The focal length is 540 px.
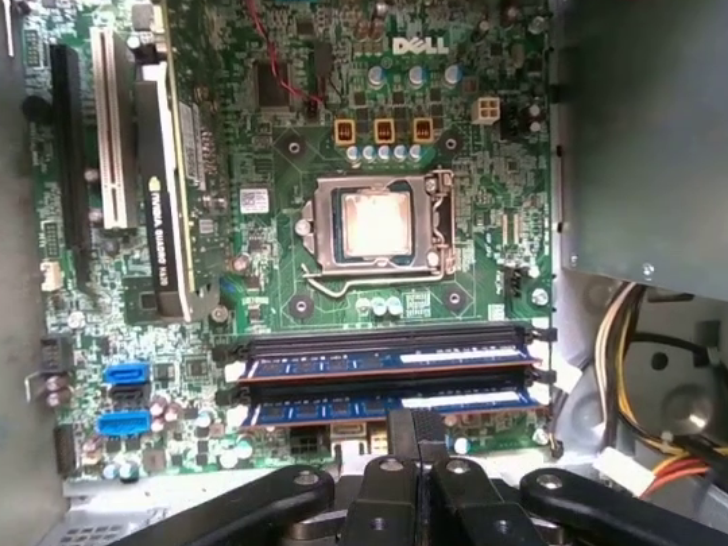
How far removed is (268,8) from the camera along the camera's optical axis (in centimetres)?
24.3

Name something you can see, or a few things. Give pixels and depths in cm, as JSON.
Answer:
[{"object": "twin stick", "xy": [380, 366], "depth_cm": 23.6}, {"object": "motherboard", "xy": [476, 205], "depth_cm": 25.9}]

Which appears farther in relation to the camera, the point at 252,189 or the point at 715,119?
the point at 252,189

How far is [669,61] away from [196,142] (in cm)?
16.9

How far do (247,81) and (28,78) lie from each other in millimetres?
96

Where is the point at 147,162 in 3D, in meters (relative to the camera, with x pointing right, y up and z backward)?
(-0.073, 0.037, -0.179)

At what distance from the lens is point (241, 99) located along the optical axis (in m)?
0.247

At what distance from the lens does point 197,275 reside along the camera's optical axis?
18.7 centimetres

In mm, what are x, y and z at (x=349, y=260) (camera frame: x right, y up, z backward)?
(-7, 6, -252)

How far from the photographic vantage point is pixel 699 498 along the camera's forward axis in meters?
0.232

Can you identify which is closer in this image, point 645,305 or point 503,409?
point 503,409

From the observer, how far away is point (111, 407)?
10.03 inches

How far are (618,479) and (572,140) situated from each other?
0.535ft

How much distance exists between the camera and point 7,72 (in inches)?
9.08

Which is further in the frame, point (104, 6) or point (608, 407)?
point (608, 407)

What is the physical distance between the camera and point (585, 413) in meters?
0.286

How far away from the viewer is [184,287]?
0.183m

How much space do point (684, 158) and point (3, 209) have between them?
264 mm
